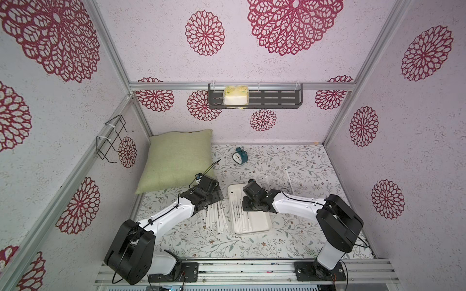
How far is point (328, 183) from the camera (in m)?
1.04
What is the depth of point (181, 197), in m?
0.61
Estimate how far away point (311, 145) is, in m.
1.24
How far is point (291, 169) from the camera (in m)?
1.11
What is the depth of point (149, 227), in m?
0.46
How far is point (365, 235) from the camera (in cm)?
90.2
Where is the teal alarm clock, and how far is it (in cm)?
(240, 155), 108.1 cm
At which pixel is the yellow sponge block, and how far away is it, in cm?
(236, 96), 92.2 cm
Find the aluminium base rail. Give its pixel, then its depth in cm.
(361, 271), 77.2 cm
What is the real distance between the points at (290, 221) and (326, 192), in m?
0.29
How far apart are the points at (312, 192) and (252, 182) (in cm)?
47.5
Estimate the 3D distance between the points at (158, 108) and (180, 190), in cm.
50.1
